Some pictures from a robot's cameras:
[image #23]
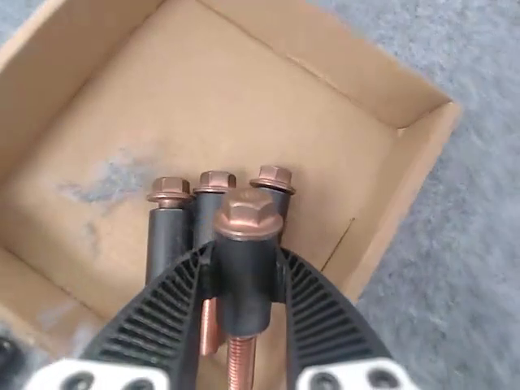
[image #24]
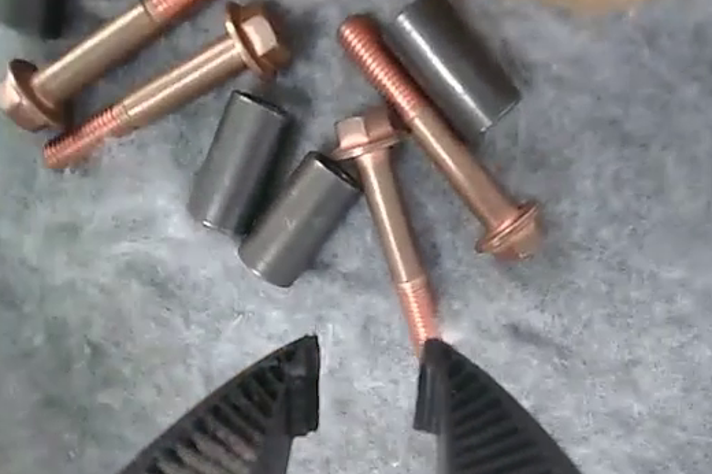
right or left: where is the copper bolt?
left
